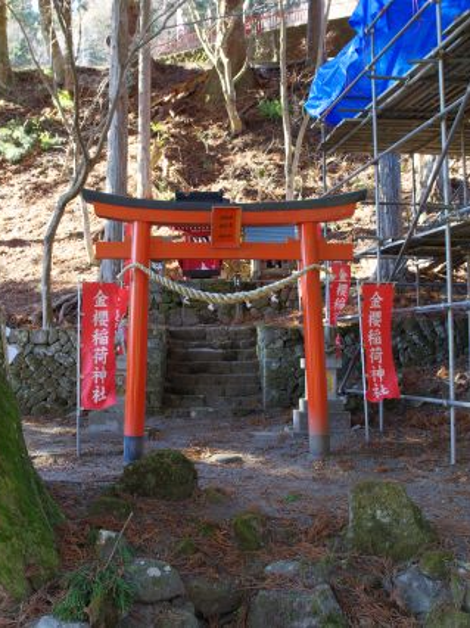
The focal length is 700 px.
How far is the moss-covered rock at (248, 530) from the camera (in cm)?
422.7
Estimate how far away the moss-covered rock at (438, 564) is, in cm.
384.6
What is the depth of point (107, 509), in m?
4.301
